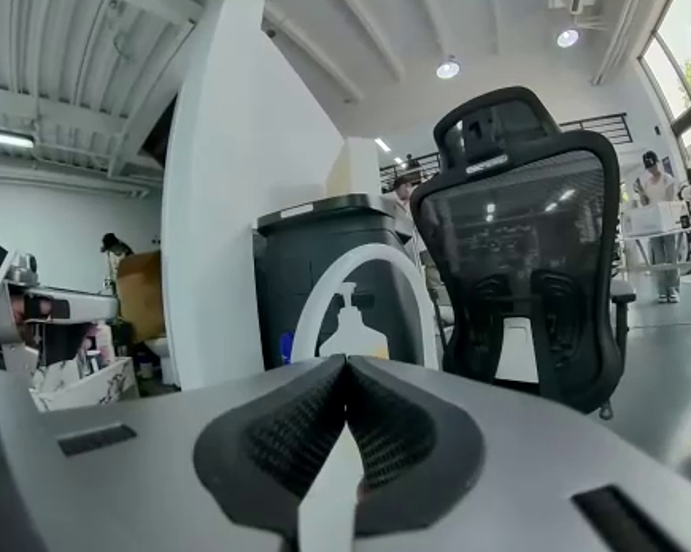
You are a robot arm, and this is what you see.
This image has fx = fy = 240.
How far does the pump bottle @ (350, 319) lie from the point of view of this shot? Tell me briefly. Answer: Roughly 0.38 m from the viewpoint.
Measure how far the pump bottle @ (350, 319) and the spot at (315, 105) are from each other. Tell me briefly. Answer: Estimated: 3.36 m.
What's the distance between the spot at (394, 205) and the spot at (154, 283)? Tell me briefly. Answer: roughly 1.74 m
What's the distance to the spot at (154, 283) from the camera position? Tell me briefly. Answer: About 1.49 m.
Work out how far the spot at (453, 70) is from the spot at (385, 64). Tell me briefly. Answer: That's roughly 2.30 m.
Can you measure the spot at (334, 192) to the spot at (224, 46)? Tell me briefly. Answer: I'd say 1.72 m.
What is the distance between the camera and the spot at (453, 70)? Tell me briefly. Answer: 3.92 m or so.
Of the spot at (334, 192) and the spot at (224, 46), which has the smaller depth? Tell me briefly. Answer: Should be the spot at (224, 46).
